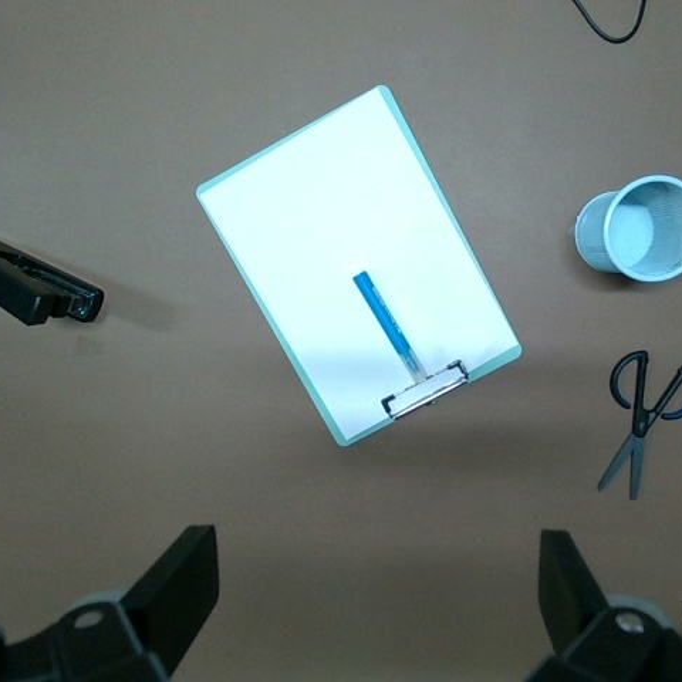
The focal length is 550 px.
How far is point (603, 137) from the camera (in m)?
0.549
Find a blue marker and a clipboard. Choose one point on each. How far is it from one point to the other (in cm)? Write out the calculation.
Blue marker: at (364, 283), depth ≈ 56.1 cm
Clipboard: at (341, 199), depth ≈ 55.8 cm
Gap in the image plane ≈ 8.8 cm
Depth gap = 56.1 - 55.8 = 0.3 cm
Straight-line distance = √(gap in the image plane² + depth gap²) = √(8.8² + 0.3²) = 8.8 cm
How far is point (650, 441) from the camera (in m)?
0.592
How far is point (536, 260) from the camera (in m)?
0.566
